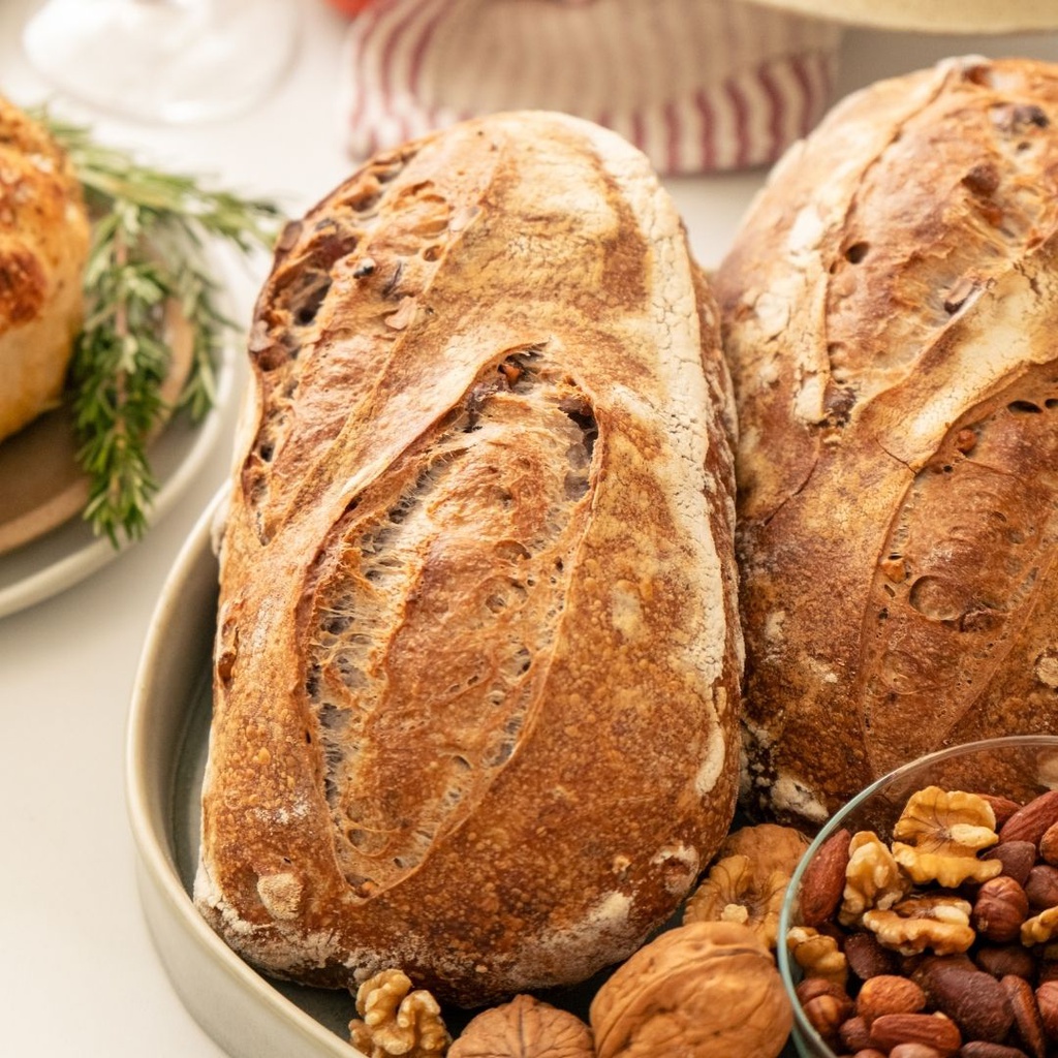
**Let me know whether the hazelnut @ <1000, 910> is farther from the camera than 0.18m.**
yes

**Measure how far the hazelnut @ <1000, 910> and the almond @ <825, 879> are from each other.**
0.034m

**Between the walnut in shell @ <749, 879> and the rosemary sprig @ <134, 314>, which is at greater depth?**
the rosemary sprig

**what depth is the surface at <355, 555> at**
0.457m

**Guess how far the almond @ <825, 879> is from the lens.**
0.433m

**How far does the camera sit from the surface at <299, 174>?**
0.742m

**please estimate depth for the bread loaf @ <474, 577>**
0.450m

